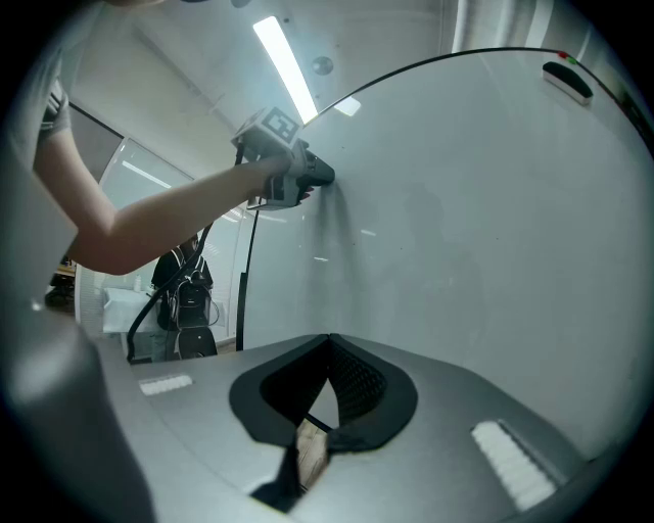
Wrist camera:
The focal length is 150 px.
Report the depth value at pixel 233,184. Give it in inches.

Roughly 7.5 in from the viewpoint.

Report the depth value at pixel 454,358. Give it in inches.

Roughly 5.3 in from the viewpoint.

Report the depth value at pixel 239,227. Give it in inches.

Roughly 99.8 in from the viewpoint.

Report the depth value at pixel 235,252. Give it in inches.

Roughly 97.5 in from the viewpoint.

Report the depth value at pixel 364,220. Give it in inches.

Roughly 10.0 in from the viewpoint.

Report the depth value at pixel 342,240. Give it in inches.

Roughly 10.9 in from the viewpoint.

